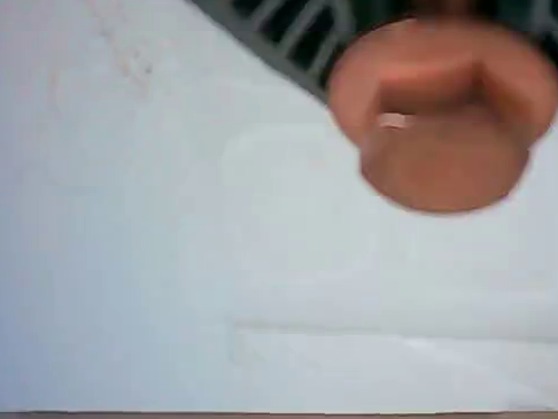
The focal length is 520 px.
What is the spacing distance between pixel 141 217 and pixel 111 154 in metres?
0.029

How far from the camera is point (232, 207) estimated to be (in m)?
0.222

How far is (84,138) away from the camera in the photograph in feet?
0.737

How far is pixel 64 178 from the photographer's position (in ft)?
0.754

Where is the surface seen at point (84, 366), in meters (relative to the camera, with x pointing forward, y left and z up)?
(0.240, 0.089, -0.072)

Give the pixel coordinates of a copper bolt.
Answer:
[441, 113]

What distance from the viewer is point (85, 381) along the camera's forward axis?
241mm

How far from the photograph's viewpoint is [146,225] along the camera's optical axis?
0.229 meters

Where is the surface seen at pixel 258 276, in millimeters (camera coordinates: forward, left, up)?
(226, 9, -29)

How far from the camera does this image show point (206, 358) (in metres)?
0.236

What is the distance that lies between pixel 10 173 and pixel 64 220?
30mm

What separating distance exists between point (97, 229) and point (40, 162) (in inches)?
1.44

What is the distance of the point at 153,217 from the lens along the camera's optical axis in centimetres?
22.8

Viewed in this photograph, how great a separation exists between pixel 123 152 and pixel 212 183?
4.0cm

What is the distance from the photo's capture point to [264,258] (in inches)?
8.83
